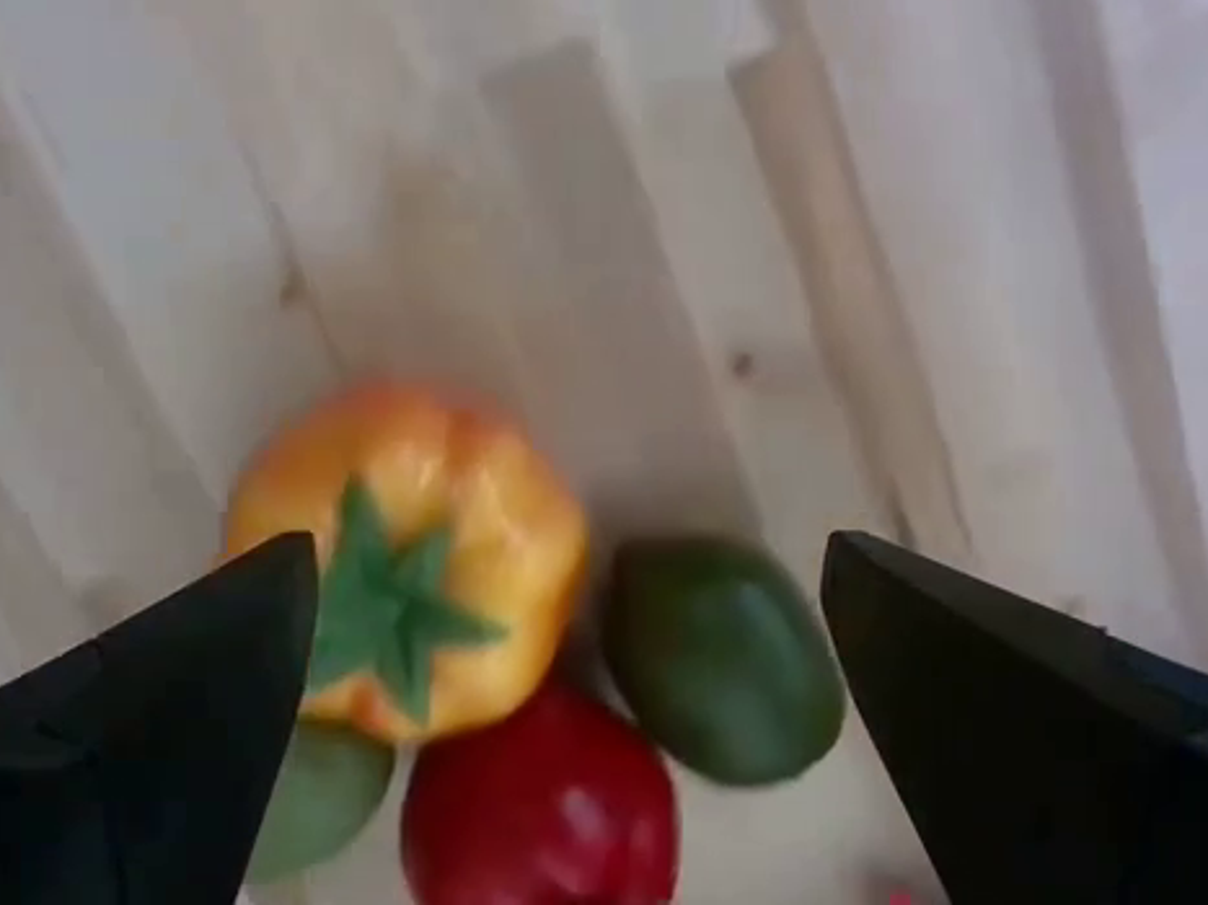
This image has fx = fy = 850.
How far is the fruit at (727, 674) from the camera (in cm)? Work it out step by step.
True size: about 6.5 cm
Edges: (660, 539), (780, 779)
Size in pixels = sqrt((780 - 660)^2 + (779 - 539)^2) = 268 px
Depth = focal length * true size / size in pixels = 850 * 6.5 / 268 = 20.6 cm
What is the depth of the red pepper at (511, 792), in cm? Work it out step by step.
True size: about 6.4 cm
Edges: (407, 792), (673, 792)
Size in pixels = 673 - 407 = 266 px
Depth = focal length * true size / size in pixels = 850 * 6.4 / 266 = 20.5 cm
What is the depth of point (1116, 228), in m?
0.23
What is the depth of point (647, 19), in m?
0.21
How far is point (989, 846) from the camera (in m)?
0.08
